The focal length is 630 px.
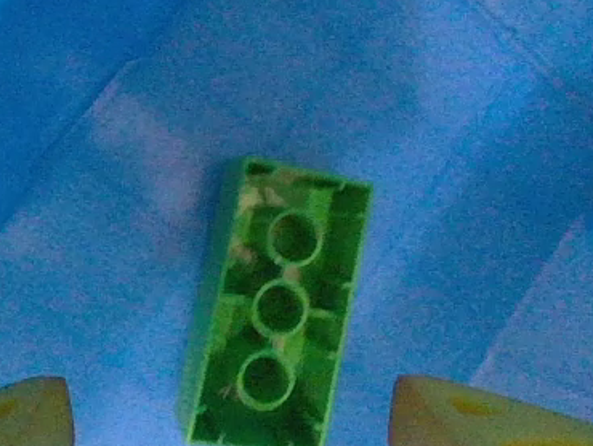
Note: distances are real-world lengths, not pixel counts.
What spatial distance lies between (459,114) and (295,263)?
68mm

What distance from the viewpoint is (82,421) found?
5.94 inches

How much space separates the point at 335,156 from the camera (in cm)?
16.7

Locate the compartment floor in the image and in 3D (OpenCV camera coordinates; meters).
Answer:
(476, 105), at (0.050, -0.033, 0.179)

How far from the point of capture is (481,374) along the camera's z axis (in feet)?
0.604

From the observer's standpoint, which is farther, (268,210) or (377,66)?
(377,66)

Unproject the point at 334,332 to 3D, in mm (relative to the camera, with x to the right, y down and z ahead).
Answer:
(8, 25, 146)

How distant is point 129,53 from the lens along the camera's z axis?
0.140 metres

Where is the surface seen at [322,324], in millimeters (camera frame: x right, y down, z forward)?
(6, 23, 150)

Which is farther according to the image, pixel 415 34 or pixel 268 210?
pixel 415 34

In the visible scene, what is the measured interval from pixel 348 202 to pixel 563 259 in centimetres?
7.4

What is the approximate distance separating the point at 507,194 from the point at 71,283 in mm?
121

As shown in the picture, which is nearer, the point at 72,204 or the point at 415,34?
the point at 72,204

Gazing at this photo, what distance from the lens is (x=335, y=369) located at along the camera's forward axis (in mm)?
144

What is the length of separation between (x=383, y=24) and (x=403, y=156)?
0.036 meters

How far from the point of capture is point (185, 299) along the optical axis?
15.7 cm

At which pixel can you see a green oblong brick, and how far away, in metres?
[276, 304], 0.150 metres

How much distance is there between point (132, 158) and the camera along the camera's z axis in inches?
5.90

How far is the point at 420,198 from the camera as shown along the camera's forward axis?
6.91 inches
